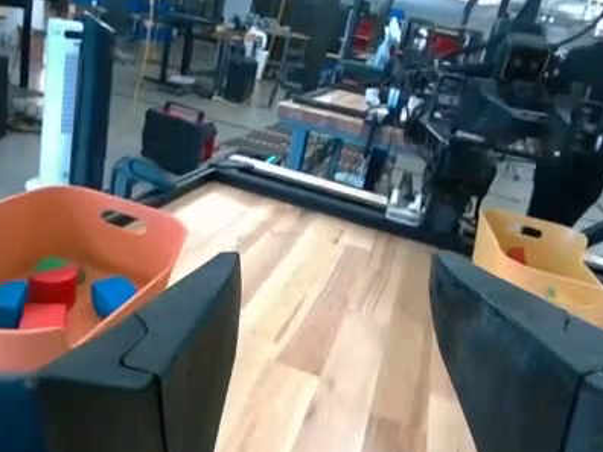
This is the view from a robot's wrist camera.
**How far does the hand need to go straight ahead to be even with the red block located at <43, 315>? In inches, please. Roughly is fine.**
Approximately 8 in

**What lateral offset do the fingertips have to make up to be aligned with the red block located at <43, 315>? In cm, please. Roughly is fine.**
Left by 20 cm

